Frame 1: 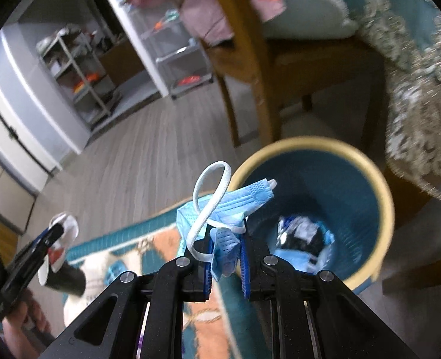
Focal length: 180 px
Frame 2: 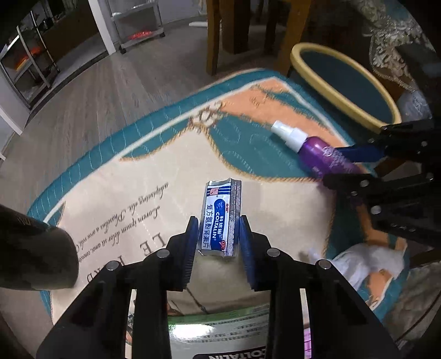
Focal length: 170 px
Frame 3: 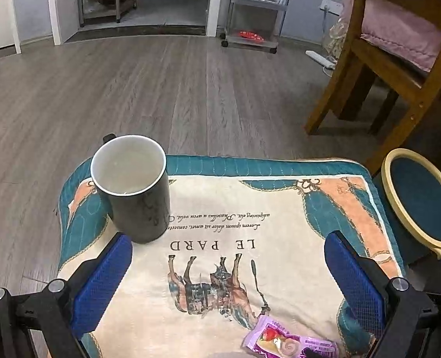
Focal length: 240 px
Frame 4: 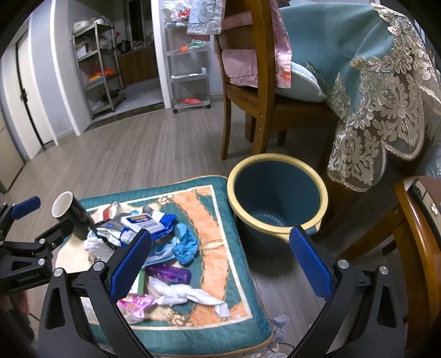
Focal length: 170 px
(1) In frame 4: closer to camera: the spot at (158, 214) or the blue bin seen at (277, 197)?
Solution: the spot at (158, 214)
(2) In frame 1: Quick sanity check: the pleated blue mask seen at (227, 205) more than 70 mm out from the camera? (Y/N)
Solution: Y
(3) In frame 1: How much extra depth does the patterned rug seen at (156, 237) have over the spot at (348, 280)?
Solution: 162 mm
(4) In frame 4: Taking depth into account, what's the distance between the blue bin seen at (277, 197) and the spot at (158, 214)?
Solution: 405 mm
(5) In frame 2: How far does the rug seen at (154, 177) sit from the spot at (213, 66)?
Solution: 596 mm
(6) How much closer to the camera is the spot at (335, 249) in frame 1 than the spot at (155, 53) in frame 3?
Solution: 783 mm
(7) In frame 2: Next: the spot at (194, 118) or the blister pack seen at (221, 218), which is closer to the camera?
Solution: the blister pack seen at (221, 218)
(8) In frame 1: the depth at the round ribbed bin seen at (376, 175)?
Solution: 205 mm
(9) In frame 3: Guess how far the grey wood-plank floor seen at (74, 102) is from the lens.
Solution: 830 mm
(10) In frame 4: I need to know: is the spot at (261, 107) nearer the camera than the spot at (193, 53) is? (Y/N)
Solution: Y
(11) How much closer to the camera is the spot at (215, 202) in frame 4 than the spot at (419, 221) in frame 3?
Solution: 68 mm
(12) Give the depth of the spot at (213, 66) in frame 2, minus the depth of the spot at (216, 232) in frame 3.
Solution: 238 mm
